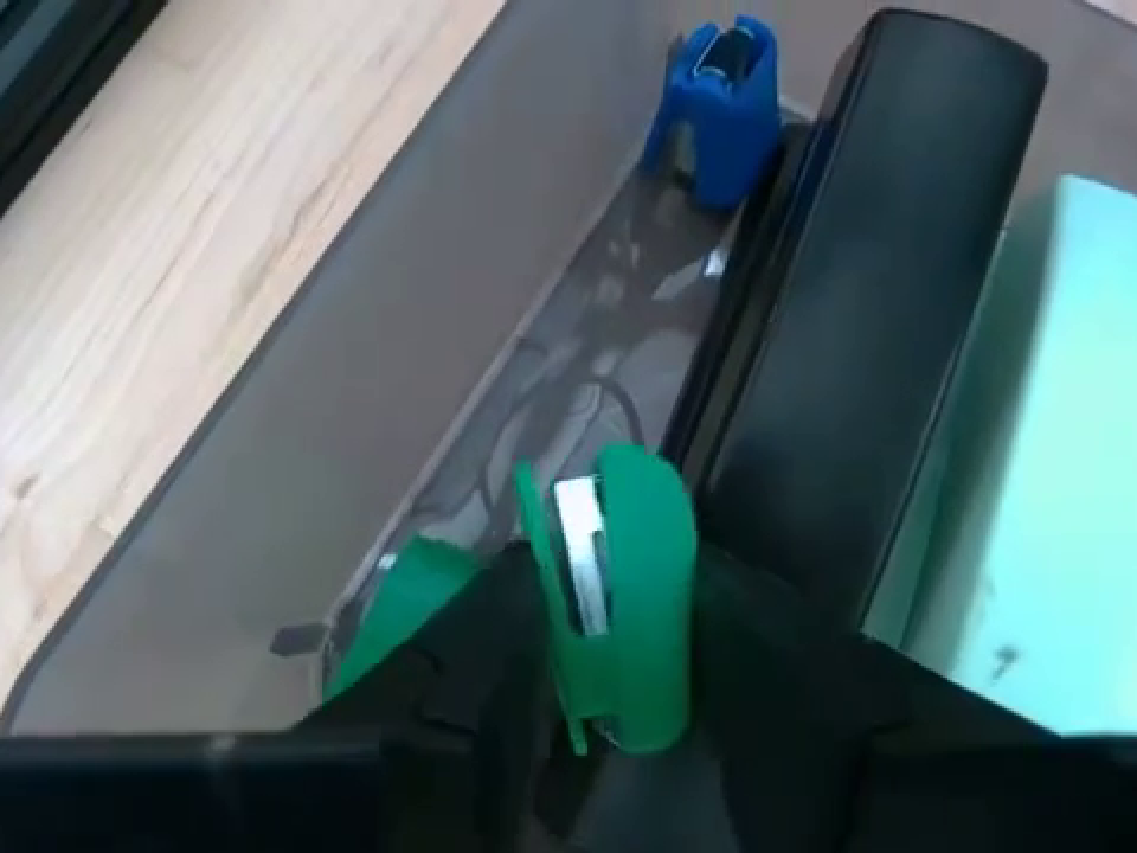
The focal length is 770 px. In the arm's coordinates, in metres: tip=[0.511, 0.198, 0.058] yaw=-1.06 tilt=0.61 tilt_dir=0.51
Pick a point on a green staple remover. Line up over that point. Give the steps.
Green staple remover: pixel (617, 591)
Where the gripper would land: (607, 568)
Error right in the image ≈ 0.000 m
Error up in the image ≈ -0.004 m
Image right, in the arm's axes = (cos(yaw), sin(yaw)) = (cos(-1.06), sin(-1.06)) = (0.489, -0.872)
Image up, in the arm's axes = (-sin(yaw), cos(yaw)) = (0.872, 0.489)
Move = error right * image right + error up * image up = 0.000 * (0.489, -0.872) + (-0.004) * (0.872, 0.489) = (-0.003, -0.002) m
Target = tip + move = (0.511, 0.198) + (-0.003, -0.002) = (0.508, 0.196) m
Distance to move = sqrt((-0.003)^2 + (-0.002)^2) = 0.004 m
Lined up before moving (within 0.02 m)? 0.004 < 0.02, so yes
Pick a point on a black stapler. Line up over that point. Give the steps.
Black stapler: pixel (875, 283)
Where the gripper would land: (607, 568)
Error right in the image ≈ 0.043 m
Error up in the image ≈ 0.044 m
Image right, in the arm's axes = (cos(yaw), sin(yaw)) = (cos(-1.06), sin(-1.06)) = (0.489, -0.872)
Image up, in the arm's axes = (-sin(yaw), cos(yaw)) = (0.872, 0.489)
Move = error right * image right + error up * image up = 0.043 * (0.489, -0.872) + 0.044 * (0.872, 0.489) = (0.059, -0.016) m
Target = tip + move = (0.511, 0.198) + (0.059, -0.016) = (0.570, 0.182) m
Distance to move = sqrt(0.059^2 + (-0.016)^2) = 0.061 m
Lined up before moving (within 0.02 m)? 0.061 >= 0.02, so no
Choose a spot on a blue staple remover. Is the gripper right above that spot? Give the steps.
Blue staple remover: pixel (723, 107)
Where the gripper would land: (607, 568)
Error right in the image ≈ 0.025 m
Error up in the image ≈ 0.086 m
Image right, in the arm's axes = (cos(yaw), sin(yaw)) = (cos(-1.06), sin(-1.06)) = (0.489, -0.872)
Image up, in the arm's axes = (-sin(yaw), cos(yaw)) = (0.872, 0.489)
Move = error right * image right + error up * image up = 0.025 * (0.489, -0.872) + 0.086 * (0.872, 0.489) = (0.087, 0.020) m
Target = tip + move = (0.511, 0.198) + (0.087, 0.020) = (0.598, 0.218) m
Distance to move = sqrt(0.087^2 + 0.020^2) = 0.089 m
Lined up (within 0.02 m)? 0.089 >= 0.02, so no
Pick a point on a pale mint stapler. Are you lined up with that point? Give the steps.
Pale mint stapler: pixel (1064, 451)
Where the gripper would land: (607, 568)
Error right in the image ≈ 0.067 m
Error up in the image ≈ 0.017 m
Image right, in the arm's axes = (cos(yaw), sin(yaw)) = (cos(-1.06), sin(-1.06)) = (0.489, -0.872)
Image up, in the arm's axes = (-sin(yaw), cos(yaw)) = (0.872, 0.489)
Move = error right * image right + error up * image up = 0.067 * (0.489, -0.872) + 0.017 * (0.872, 0.489) = (0.048, -0.050) m
Target = tip + move = (0.511, 0.198) + (0.048, -0.050) = (0.559, 0.148) m
Distance to move = sqrt(0.048^2 + (-0.050)^2) = 0.069 m
Lined up (within 0.02 m)? 0.069 >= 0.02, so no
